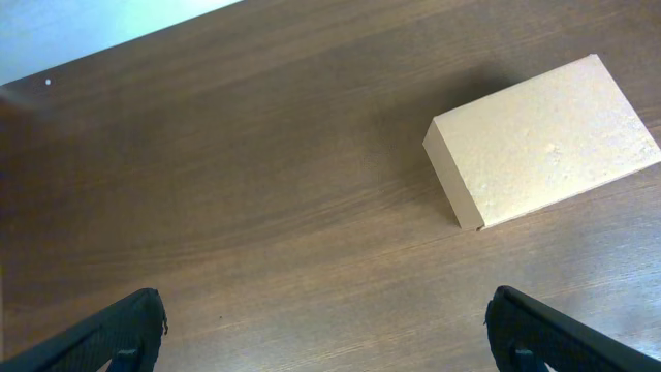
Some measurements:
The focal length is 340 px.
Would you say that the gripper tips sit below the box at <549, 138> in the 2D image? Yes.
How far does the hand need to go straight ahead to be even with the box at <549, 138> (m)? 0.279 m more.
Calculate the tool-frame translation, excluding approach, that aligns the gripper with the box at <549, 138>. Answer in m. It's 0.238 m right and 0.041 m down.
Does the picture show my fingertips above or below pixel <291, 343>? In the picture, the fingertips are above pixel <291, 343>.
